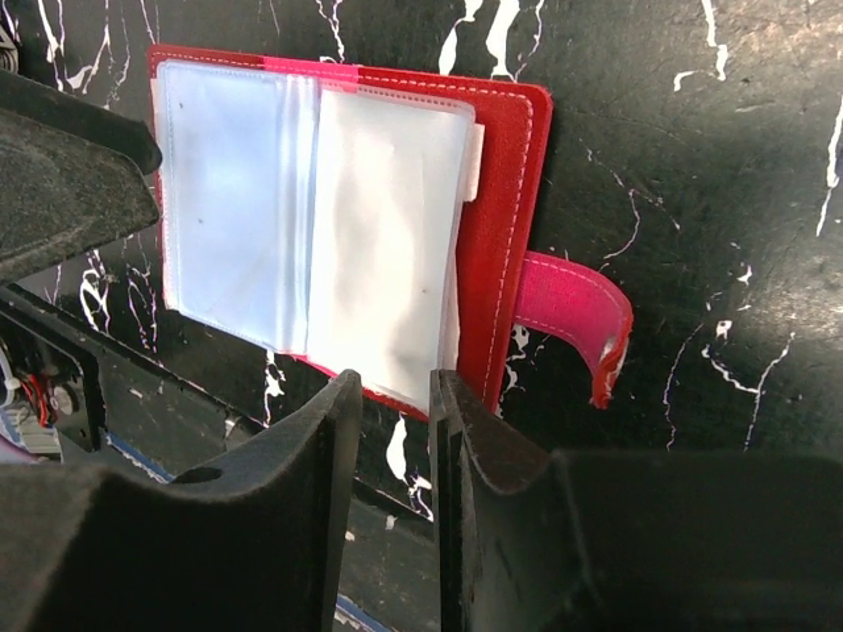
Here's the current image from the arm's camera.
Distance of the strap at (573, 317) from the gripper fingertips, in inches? It measures 2.1 inches.
